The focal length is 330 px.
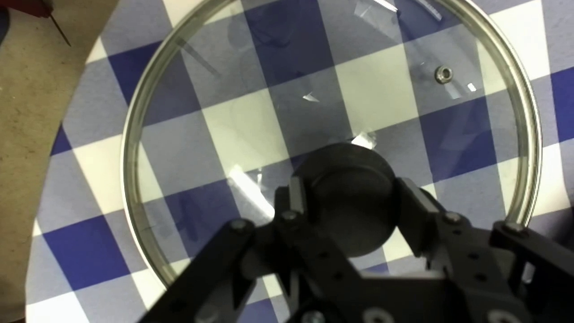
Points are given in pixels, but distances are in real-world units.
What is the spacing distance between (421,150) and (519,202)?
0.222ft

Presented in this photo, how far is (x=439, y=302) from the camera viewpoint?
0.09m

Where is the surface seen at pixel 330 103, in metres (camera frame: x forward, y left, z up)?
(0.189, -0.024, 0.034)

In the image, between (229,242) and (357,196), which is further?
(357,196)

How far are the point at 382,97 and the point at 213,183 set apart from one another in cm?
11.2

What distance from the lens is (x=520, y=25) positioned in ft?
0.60

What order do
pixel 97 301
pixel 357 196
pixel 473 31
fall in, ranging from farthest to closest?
pixel 97 301 > pixel 473 31 > pixel 357 196

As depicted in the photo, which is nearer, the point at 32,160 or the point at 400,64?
the point at 400,64

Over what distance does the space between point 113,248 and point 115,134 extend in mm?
74

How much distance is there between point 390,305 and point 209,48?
0.16m

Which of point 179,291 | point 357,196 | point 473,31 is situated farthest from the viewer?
point 473,31

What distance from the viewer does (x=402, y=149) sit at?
0.20m

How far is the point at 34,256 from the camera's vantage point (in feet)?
0.69

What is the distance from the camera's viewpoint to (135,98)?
0.602ft

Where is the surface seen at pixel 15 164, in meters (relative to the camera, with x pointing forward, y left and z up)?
(0.957, 0.790, -0.007)

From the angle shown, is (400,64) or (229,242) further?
(400,64)

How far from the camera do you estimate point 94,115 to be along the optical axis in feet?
0.63

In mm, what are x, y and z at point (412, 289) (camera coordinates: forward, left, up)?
(94, -35, -36)

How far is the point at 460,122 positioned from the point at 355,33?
8.0 centimetres

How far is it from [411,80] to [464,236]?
4.07 inches

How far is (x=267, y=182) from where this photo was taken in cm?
20.0

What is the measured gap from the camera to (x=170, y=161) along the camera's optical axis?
19.6 cm

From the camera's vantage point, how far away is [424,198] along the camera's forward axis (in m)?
0.14
